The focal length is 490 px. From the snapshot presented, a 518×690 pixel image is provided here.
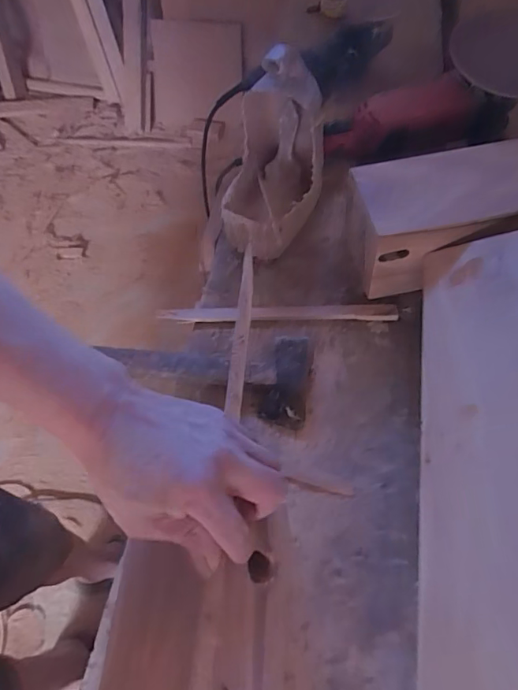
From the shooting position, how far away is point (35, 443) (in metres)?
1.296

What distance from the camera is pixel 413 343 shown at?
1.906 feet

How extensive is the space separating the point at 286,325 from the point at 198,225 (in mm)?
1141

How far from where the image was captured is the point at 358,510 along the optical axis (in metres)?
0.495

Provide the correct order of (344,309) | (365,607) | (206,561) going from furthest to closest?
(344,309) > (365,607) > (206,561)

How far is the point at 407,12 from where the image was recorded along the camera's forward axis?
92.9 cm

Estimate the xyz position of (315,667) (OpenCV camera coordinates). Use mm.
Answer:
(49, 273, 437)

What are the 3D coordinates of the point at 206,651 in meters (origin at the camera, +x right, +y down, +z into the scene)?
(-0.032, 0.189, 0.320)

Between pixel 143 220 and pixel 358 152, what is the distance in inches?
43.53

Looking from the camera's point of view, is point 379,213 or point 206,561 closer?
point 206,561

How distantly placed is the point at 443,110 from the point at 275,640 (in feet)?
2.274

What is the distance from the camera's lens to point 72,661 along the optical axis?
0.971 metres

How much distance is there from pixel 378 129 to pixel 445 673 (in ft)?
2.175

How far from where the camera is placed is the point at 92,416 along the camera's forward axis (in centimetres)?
32.2

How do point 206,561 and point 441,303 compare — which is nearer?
point 206,561

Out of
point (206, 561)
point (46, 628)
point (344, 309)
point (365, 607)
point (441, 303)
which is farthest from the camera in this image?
point (46, 628)

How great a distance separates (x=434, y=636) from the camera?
1.222ft

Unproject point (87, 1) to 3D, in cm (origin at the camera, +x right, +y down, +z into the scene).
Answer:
(-74.4, -150.0, 209.7)

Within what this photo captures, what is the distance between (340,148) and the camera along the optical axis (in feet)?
2.393

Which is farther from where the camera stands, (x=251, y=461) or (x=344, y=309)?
(x=344, y=309)

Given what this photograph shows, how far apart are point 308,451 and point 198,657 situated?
0.791 feet

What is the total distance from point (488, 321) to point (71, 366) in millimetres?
376

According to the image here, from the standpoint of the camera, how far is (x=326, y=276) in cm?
64.5
